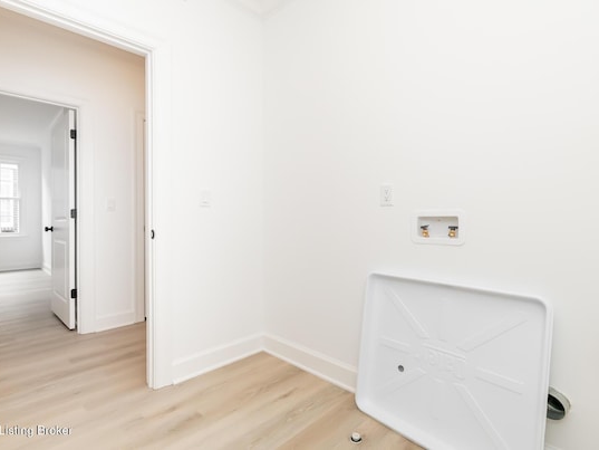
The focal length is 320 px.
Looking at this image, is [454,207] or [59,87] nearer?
[454,207]

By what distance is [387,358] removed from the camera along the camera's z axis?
67.7 inches

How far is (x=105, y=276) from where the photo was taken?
3110mm

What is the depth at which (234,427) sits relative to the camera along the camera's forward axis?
1.60 meters

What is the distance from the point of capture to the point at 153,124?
198 centimetres

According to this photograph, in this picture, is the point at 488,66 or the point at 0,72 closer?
the point at 488,66

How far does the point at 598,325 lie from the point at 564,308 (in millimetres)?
109

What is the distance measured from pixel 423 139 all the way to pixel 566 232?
0.75 metres

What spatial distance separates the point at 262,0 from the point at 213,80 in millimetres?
762

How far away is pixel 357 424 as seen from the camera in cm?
161

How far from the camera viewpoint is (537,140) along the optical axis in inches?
49.9

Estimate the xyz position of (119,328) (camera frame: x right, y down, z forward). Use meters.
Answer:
(-1.71, 0.99, 3.11)

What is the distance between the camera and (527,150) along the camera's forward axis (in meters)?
1.29

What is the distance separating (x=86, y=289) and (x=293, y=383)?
86.4 inches

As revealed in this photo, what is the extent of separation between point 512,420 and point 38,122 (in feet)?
22.4

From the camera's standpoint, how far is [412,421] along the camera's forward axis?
1.56m

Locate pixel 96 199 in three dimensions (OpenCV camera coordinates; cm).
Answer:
(-191, -24, 308)

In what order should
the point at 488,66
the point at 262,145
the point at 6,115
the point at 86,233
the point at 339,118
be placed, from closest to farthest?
the point at 488,66, the point at 339,118, the point at 262,145, the point at 86,233, the point at 6,115

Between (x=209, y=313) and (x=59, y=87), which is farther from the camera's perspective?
(x=59, y=87)

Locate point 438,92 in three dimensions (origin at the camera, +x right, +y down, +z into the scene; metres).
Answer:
(0.70, -0.67, 1.56)

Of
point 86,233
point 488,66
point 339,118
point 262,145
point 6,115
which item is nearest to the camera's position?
point 488,66

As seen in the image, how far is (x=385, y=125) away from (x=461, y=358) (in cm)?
126

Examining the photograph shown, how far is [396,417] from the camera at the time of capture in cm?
161
